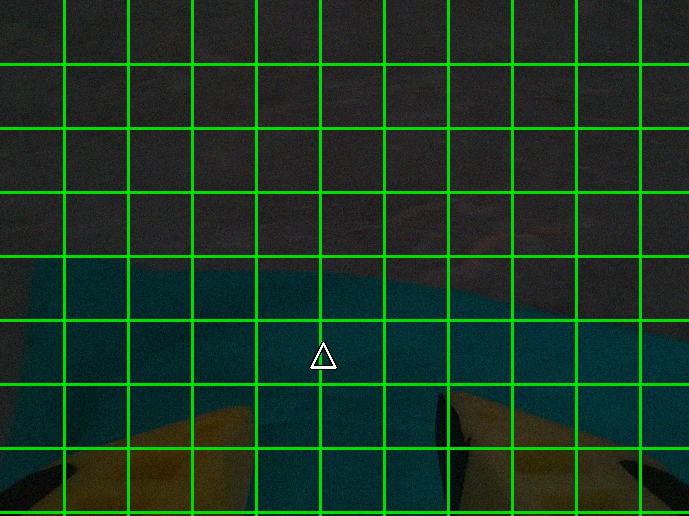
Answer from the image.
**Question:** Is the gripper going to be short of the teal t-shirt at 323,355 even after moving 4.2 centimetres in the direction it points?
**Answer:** Yes.

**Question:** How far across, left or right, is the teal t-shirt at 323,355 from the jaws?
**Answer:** Best guess: 1.0 centimetres left.

